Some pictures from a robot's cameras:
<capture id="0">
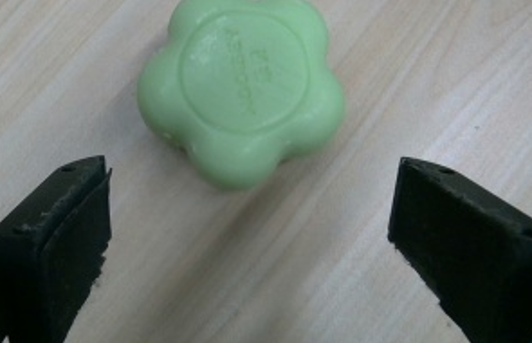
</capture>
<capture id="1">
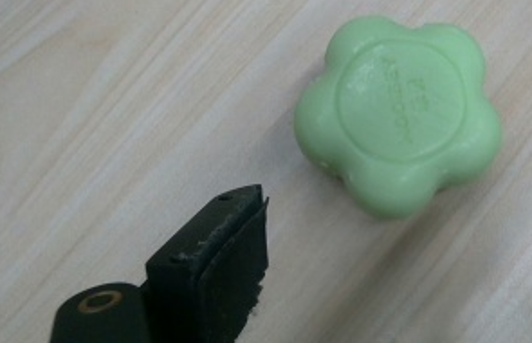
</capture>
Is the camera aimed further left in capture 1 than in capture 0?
yes
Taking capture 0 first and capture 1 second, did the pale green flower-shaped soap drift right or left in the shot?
right
